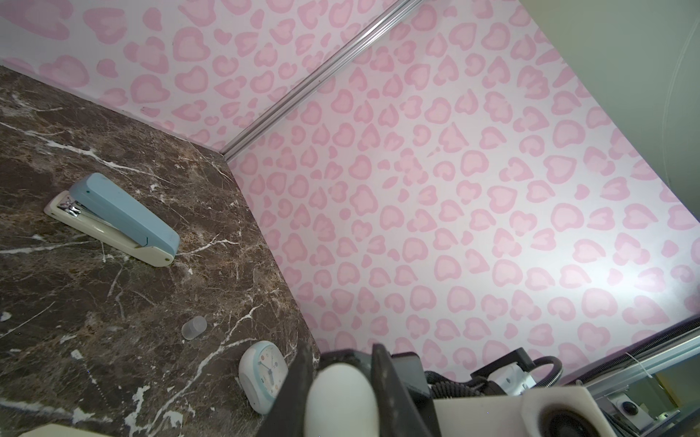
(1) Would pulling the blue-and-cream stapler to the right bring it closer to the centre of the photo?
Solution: yes
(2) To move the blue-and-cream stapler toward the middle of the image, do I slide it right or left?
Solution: right
